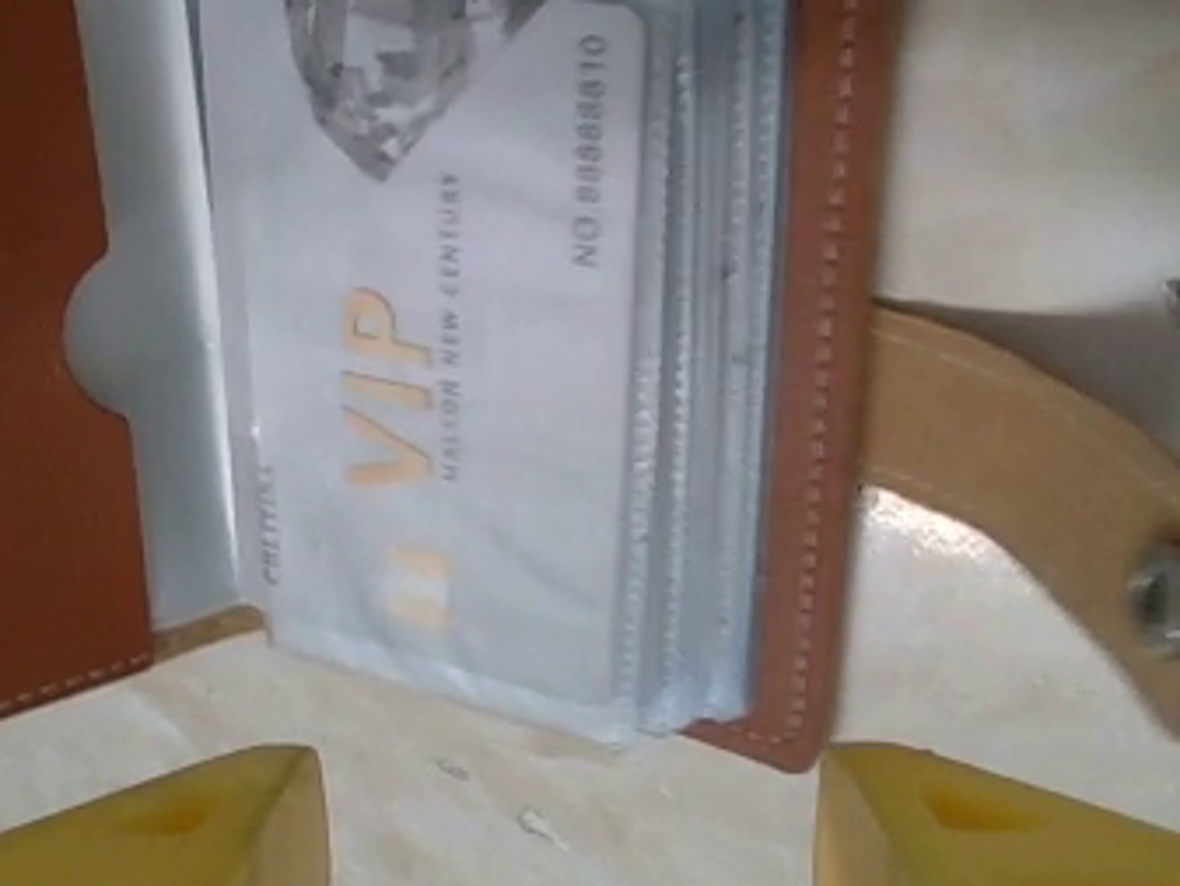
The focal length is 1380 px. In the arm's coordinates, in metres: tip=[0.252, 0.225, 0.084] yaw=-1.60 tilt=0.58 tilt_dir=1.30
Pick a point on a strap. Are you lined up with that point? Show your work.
Strap: at (1038, 485)
Spot straight below the gripper: (925, 426)
Gap right in the picture ≈ 0.014 m
Gap up in the picture ≈ -0.002 m
Picture right, in the arm's axes = (cos(yaw), sin(yaw)) = (cos(-1.60), sin(-1.60)) = (-0.029, -1.000)
Picture up, in the arm's axes = (-sin(yaw), cos(yaw)) = (1.000, -0.029)
Move = gap right × picture right + gap up × picture up = 0.014 × (-0.029, -1.000) + (-0.002) × (1.000, -0.029) = (-0.002, -0.014) m
Target = tip + move = (0.252, 0.225) + (-0.002, -0.014) = (0.250, 0.211) m
Length of the move = √((-0.002)² + (-0.014)²) = 0.014 m
Lined up (within 0.02 m)? 0.014 < 0.02, so yes
